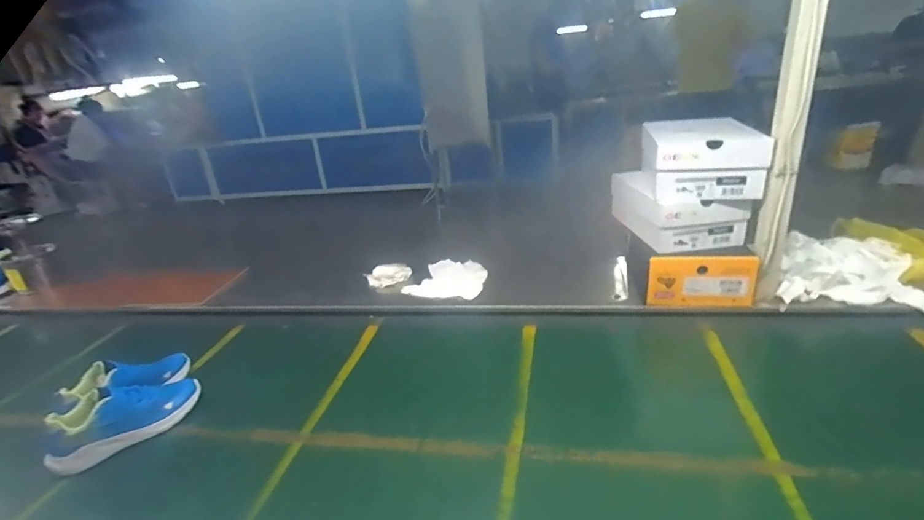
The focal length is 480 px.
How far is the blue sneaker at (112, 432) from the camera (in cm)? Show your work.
Edge pixels: (42, 461), (200, 382)
Physical size across the line of sight ≈ 30.2 cm
Size in the image = √((200 − 42)² + (461 − 382)²) = 177 px
Distance from the camera = focal length × physical size / size in the image = 480 × 30.2 / 177 = 81.9 cm
